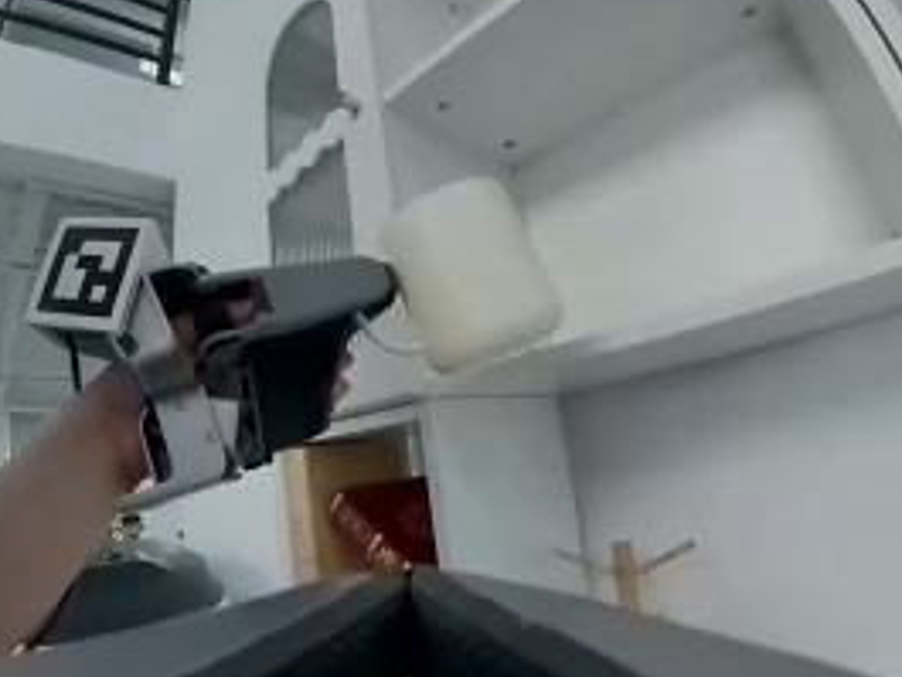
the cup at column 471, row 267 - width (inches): 3
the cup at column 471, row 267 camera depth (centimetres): 28
